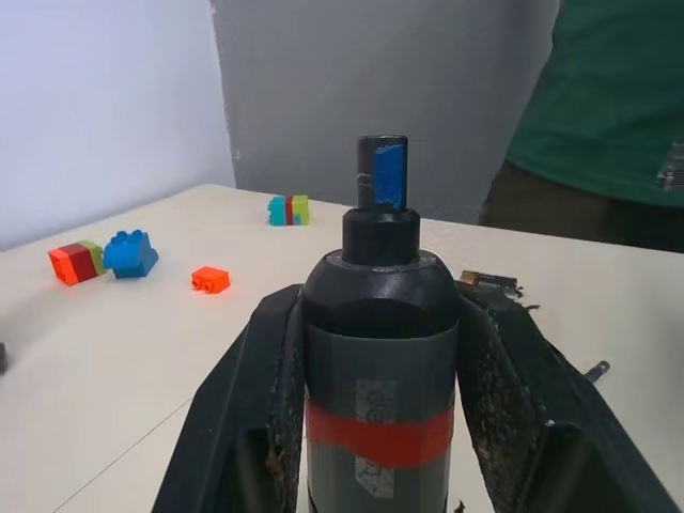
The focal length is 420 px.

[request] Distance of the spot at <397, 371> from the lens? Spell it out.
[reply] eight centimetres
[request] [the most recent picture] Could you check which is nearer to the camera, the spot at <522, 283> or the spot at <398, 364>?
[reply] the spot at <398, 364>
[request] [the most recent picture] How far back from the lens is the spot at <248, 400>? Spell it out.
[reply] six centimetres
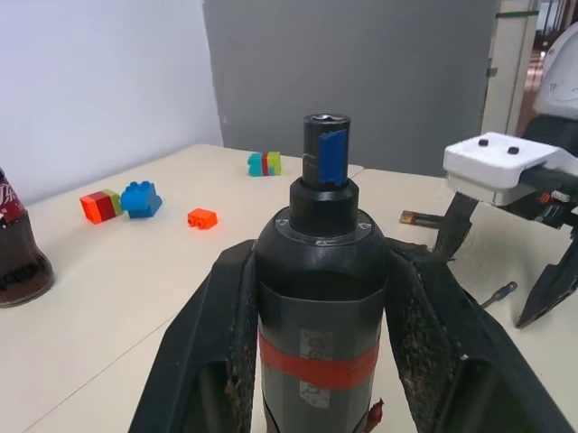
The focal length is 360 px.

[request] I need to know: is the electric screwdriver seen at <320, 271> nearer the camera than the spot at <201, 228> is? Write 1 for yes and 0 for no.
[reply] 1
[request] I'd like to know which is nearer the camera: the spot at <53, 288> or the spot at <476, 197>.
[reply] the spot at <476, 197>
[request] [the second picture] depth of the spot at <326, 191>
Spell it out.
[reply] eight centimetres
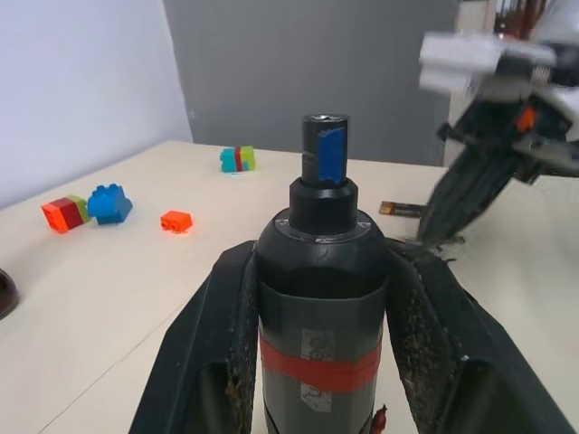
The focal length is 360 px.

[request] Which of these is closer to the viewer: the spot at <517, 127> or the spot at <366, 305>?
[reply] the spot at <366, 305>
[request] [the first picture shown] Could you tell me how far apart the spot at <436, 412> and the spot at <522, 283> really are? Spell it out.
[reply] thirty-five centimetres
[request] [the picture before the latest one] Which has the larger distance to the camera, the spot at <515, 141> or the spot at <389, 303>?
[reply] the spot at <515, 141>
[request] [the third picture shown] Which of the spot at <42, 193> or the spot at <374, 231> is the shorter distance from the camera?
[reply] the spot at <374, 231>
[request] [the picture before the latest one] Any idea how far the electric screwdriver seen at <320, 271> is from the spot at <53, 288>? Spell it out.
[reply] thirty-seven centimetres
